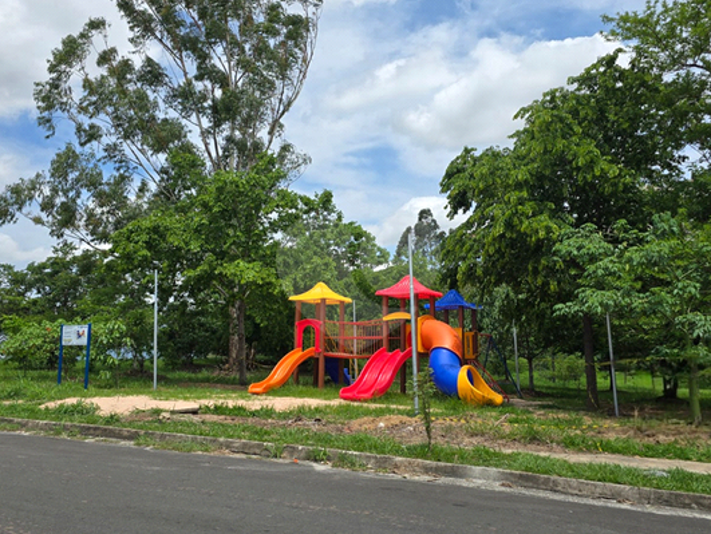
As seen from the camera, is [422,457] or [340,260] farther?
[340,260]

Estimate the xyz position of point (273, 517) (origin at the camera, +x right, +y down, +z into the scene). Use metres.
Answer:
(-0.73, 2.24, 5.62)

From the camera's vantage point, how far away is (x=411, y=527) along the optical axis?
17.7 ft

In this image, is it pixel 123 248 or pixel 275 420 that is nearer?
pixel 275 420

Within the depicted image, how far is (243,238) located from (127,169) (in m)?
14.1

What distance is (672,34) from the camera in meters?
18.5

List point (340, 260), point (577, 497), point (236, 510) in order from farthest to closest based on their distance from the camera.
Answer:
point (340, 260) → point (577, 497) → point (236, 510)

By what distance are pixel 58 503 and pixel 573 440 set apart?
289 inches

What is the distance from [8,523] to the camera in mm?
5211

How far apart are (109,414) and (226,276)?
34.8ft

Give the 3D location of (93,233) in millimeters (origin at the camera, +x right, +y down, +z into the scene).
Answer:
(-14303, -1809, 34812)

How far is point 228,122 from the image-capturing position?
112ft

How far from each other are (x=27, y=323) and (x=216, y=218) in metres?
10.0

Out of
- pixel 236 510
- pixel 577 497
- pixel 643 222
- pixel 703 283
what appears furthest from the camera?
pixel 643 222

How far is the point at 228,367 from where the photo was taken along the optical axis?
31.0 meters

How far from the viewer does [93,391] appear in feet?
60.7

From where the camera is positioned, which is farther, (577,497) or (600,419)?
(600,419)

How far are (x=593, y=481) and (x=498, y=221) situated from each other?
1005cm

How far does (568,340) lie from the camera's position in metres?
22.6

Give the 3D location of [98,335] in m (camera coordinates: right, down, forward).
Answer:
(-9.11, 2.43, 22.53)

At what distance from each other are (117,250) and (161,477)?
1795 cm

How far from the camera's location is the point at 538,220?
16.1 metres

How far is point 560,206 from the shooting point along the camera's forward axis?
18361mm
